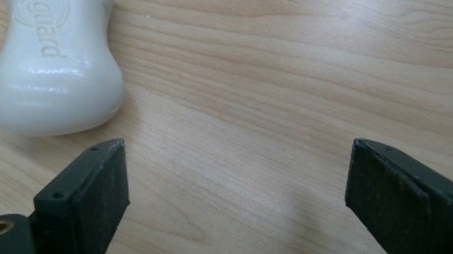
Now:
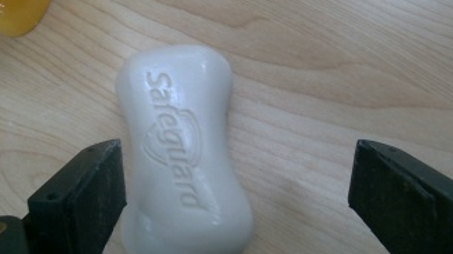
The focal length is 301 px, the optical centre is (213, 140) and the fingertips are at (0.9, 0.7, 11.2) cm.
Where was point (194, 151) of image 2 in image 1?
[60, 16]
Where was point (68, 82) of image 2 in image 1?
out of view
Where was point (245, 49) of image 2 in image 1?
out of view
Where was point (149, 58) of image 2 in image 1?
out of view
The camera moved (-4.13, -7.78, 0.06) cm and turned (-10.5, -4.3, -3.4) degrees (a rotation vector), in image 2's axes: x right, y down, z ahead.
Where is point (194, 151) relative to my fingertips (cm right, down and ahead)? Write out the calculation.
Same point in image 1: (60, 16)
Lens distortion: small
Corrected for the turn = (60, 16) rotated by (10.5, 4.3, 3.4) degrees = (83, -58)
Parallax in y = -58 − 151 = -209 px
Pixels from centre = -58 − 140 = -198 px
Depth = (focal length × move down − pixels from centre × move ahead) ÷ parallax = (301 × (-7.78) − (-198) × 0.06) ÷ (-209) = (-2341.78 − (-11.88)) ÷ (-209) = -2329.9 ÷ (-209) = 11.1 cm
Right of the camera = (x − centre x) × depth ÷ focal length = (194 − 213) × 11.1 ÷ 301 = -0.7 cm
Down from the camera = (y − centre y) × depth ÷ focal length = (151 − 140) × 11.1 ÷ 301 = 0.4 cm
From the fingertips = (right, down, depth) − fingertips = (-0.7, 0.4, 11.1) − (0.9, 0.7, 11.2) = (-1.6, -0.3, -0.1) cm
Would the fingertips close on that exact spot? yes
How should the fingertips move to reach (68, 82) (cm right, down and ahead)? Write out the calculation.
Same point in image 1: out of view, so can't triangulate
Depth ≈ 15.3 cm
Right of the camera = (x − centre x) × depth ÷ focal length = (68 − 213) × 15.3 ÷ 301 = -7.4 cm
Down from the camera = (y − centre y) × depth ÷ focal length = (82 − 140) × 15.3 ÷ 301 = -2.9 cm
From the fingertips = (right, down, depth) − fingertips = (-7.4, -2.9, 15.3) − (0.9, 0.7, 11.2) = (-8.3, -3.6, 4.1) cm
Would the fingertips close on that exact spot? no
